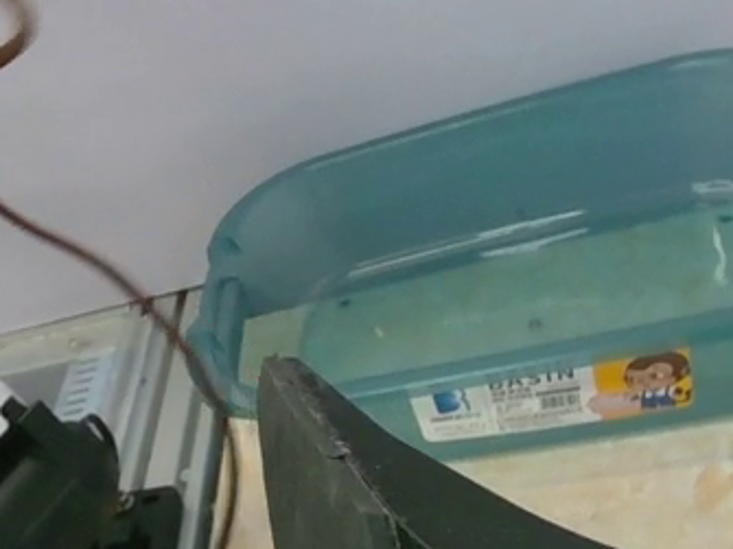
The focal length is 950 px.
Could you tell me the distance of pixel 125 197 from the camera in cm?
68.7

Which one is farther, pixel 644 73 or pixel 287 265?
pixel 287 265

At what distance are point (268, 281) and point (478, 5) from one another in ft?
0.735

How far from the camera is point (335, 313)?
662 mm

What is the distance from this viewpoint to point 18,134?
2.145 ft

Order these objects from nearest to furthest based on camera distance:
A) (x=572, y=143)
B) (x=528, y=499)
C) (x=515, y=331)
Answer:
(x=528, y=499), (x=515, y=331), (x=572, y=143)

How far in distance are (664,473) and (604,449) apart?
2.9 centimetres

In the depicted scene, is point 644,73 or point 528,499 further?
point 644,73

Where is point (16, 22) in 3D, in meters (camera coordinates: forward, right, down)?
(0.605, -0.236, -0.171)

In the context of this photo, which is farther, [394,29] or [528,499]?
[394,29]

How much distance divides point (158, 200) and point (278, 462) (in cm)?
58.8

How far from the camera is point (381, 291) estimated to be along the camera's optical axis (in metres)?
0.669

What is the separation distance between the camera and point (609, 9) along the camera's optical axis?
24.28 inches

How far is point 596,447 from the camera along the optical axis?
51.3cm

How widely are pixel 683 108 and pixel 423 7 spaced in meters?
0.167

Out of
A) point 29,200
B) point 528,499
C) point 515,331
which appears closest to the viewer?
point 528,499

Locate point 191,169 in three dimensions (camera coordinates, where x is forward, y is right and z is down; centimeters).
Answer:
(67.5, -12.7, -7.6)

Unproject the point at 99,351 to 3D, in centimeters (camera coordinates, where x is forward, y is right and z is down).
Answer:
(70.3, -20.3, 5.9)

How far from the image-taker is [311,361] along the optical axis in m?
0.630

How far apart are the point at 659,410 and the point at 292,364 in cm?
38.5

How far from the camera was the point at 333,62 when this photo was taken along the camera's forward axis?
24.84 inches

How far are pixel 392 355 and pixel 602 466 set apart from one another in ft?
0.506

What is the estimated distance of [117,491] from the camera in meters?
0.437
